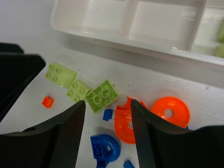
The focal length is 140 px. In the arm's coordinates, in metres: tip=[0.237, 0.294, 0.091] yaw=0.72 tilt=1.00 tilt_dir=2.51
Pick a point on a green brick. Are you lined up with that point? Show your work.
Green brick: pixel (102, 95)
Spot straight below the gripper: (124, 101)
Gap right in the image ≈ -0.029 m
Gap up in the image ≈ 0.008 m
Image right, in the arm's axes = (cos(yaw), sin(yaw)) = (cos(0.72), sin(0.72)) = (0.752, 0.659)
Image up, in the arm's axes = (-sin(yaw), cos(yaw)) = (-0.659, 0.752)
Move = gap right * image right + gap up * image up = -0.029 * (0.752, 0.659) + 0.008 * (-0.659, 0.752) = (-0.027, -0.013) m
Goal = tip + move = (0.237, 0.294) + (-0.027, -0.013) = (0.210, 0.281) m
Distance to move = sqrt((-0.027)^2 + (-0.013)^2) = 0.030 m
Lined up (within 0.02 m)? 0.030 >= 0.02, so no
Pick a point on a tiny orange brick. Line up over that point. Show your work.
Tiny orange brick: pixel (48, 101)
Spot straight below the gripper: (124, 101)
Gap right in the image ≈ -0.142 m
Gap up in the image ≈ 0.000 m
Image right, in the arm's axes = (cos(yaw), sin(yaw)) = (cos(0.72), sin(0.72)) = (0.752, 0.659)
Image up, in the arm's axes = (-sin(yaw), cos(yaw)) = (-0.659, 0.752)
Move = gap right * image right + gap up * image up = -0.142 * (0.752, 0.659) + 0.000 * (-0.659, 0.752) = (-0.107, -0.094) m
Goal = tip + move = (0.237, 0.294) + (-0.107, -0.094) = (0.130, 0.200) m
Distance to move = sqrt((-0.107)^2 + (-0.094)^2) = 0.142 m
Lined up before moving (within 0.02 m)? 0.142 >= 0.02, so no
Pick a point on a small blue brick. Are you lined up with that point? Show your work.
Small blue brick: pixel (107, 114)
Spot straight below the gripper: (124, 101)
Gap right in the image ≈ -0.022 m
Gap up in the image ≈ -0.021 m
Image right, in the arm's axes = (cos(yaw), sin(yaw)) = (cos(0.72), sin(0.72)) = (0.752, 0.659)
Image up, in the arm's axes = (-sin(yaw), cos(yaw)) = (-0.659, 0.752)
Move = gap right * image right + gap up * image up = -0.022 * (0.752, 0.659) + (-0.021) * (-0.659, 0.752) = (-0.003, -0.030) m
Goal = tip + move = (0.237, 0.294) + (-0.003, -0.030) = (0.234, 0.264) m
Distance to move = sqrt((-0.003)^2 + (-0.030)^2) = 0.030 m
Lined up (within 0.02 m)? 0.030 >= 0.02, so no
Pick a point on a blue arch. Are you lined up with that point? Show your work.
Blue arch: pixel (105, 147)
Spot straight below the gripper: (124, 101)
Gap right in the image ≈ -0.030 m
Gap up in the image ≈ -0.071 m
Image right, in the arm's axes = (cos(yaw), sin(yaw)) = (cos(0.72), sin(0.72)) = (0.752, 0.659)
Image up, in the arm's axes = (-sin(yaw), cos(yaw)) = (-0.659, 0.752)
Move = gap right * image right + gap up * image up = -0.030 * (0.752, 0.659) + (-0.071) * (-0.659, 0.752) = (0.024, -0.073) m
Goal = tip + move = (0.237, 0.294) + (0.024, -0.073) = (0.261, 0.221) m
Distance to move = sqrt(0.024^2 + (-0.073)^2) = 0.077 m
Lined up (within 0.02 m)? 0.077 >= 0.02, so no
